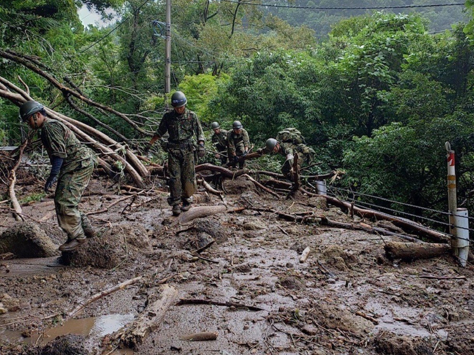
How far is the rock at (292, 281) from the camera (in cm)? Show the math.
Endpoints: (279, 282), (304, 283)
Actual size ≈ 26.2 cm
Size in pixels = √((304 − 279)² + (283 − 282)²) = 25 px
Focal length ≈ 410 px
Distance from the camera = focal length × actual size ÷ size in pixels = 410 × 26.2 ÷ 25 = 429.7 cm
